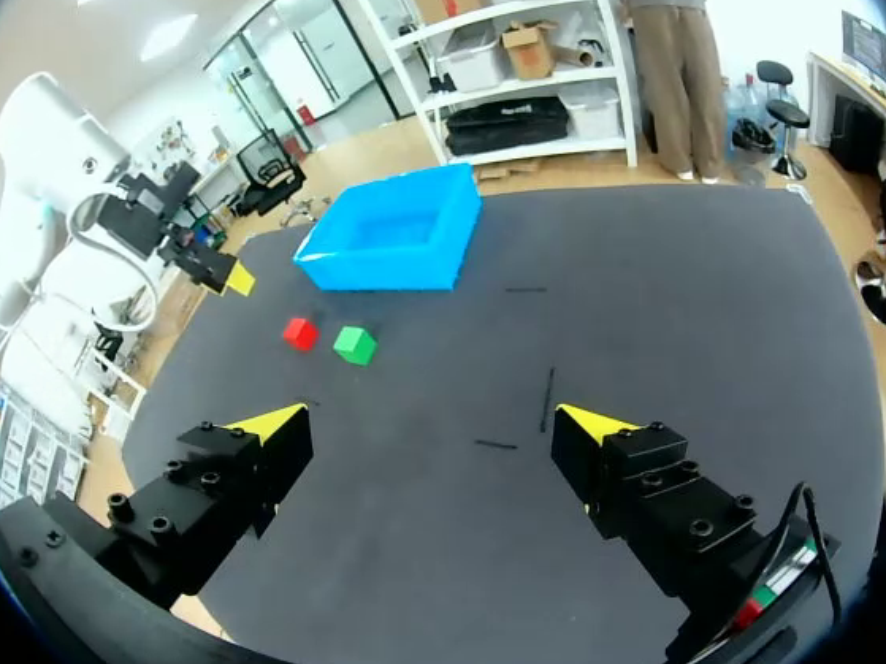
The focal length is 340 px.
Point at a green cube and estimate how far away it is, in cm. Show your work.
Location: (357, 346)
Edge pixels: (338, 336), (373, 354)
Size in the image = √((373 − 338)² + (354 − 336)²) = 39 px
Actual size ≈ 4.4 cm
Depth = focal length × actual size / size in the image = 340 × 4.4 / 39 = 38.4 cm
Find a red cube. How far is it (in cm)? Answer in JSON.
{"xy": [300, 333], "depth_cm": 40.3}
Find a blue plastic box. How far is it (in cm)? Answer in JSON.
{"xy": [395, 233], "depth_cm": 50.7}
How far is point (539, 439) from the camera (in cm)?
24.1
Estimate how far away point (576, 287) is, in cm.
32.2
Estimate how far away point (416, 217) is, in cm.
51.2
